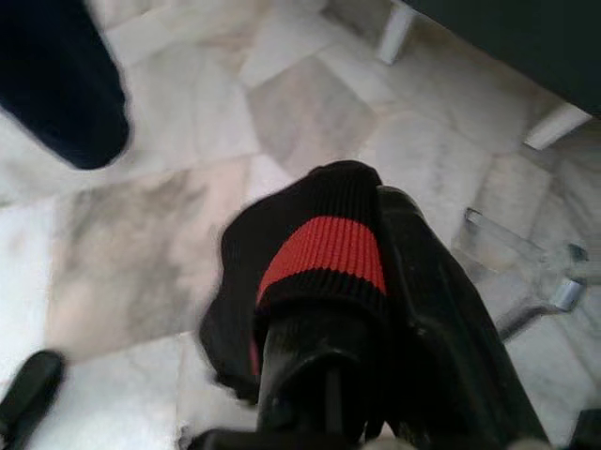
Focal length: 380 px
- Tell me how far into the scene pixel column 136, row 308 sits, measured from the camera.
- Looks like 0.65 metres.
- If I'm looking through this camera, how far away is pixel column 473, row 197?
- Pixel column 473, row 197 sits about 0.81 metres away.
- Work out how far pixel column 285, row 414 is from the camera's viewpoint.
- It's about 0.08 metres away.
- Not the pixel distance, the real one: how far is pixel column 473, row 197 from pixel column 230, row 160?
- Just about 0.52 metres.
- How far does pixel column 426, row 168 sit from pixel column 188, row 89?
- Approximately 0.54 metres.
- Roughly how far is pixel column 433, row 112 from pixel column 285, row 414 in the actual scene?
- approx 0.88 metres
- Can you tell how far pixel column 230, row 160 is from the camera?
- The depth is 0.77 metres.
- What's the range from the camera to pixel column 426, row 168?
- Looks like 0.81 metres.
